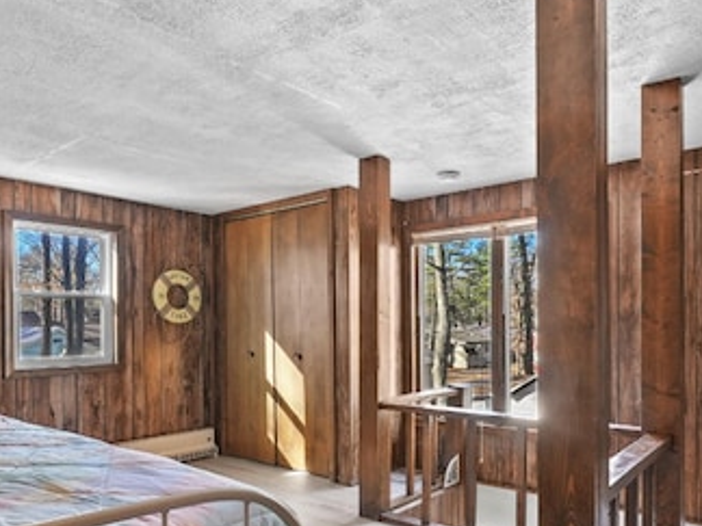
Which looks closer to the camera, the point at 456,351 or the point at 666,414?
the point at 666,414

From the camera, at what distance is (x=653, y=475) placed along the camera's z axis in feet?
7.62

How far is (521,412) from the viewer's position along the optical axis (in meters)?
4.31

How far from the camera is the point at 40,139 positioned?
11.3ft

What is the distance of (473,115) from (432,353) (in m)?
2.32

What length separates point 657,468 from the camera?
2.38 m

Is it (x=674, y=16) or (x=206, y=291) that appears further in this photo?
(x=206, y=291)

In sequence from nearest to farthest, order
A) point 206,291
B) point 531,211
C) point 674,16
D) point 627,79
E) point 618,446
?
point 674,16, point 627,79, point 618,446, point 531,211, point 206,291

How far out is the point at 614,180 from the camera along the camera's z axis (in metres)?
3.95

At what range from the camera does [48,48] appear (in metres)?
2.38

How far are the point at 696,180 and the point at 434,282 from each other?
202 cm

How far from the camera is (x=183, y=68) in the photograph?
8.35ft

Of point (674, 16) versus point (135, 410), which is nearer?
point (674, 16)

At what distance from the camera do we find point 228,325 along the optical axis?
533cm

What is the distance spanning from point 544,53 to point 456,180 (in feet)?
8.95

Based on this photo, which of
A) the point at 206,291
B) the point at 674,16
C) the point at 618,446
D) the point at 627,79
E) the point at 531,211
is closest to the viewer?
the point at 674,16

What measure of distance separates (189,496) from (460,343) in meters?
3.81

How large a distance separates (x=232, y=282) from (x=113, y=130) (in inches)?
88.5

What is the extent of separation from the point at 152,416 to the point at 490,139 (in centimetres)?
361

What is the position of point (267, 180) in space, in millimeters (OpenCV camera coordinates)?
(-627, -590, 4331)

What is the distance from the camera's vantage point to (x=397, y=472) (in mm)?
4705

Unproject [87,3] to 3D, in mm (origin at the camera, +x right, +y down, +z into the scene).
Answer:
(-912, -883, 2063)

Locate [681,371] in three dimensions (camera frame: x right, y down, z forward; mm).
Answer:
(1466, 493, 2484)
